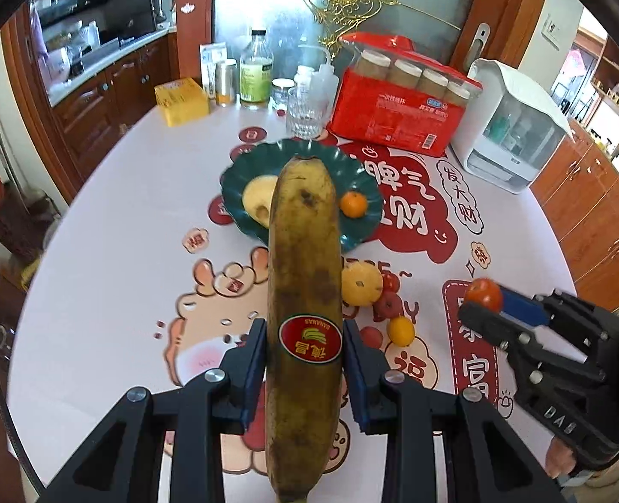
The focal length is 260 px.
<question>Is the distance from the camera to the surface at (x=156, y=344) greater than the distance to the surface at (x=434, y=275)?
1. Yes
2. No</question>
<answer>2. No</answer>
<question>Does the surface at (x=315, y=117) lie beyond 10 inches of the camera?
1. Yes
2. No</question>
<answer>1. Yes</answer>
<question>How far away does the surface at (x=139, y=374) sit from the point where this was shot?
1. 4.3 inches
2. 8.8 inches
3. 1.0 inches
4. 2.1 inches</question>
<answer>2. 8.8 inches</answer>
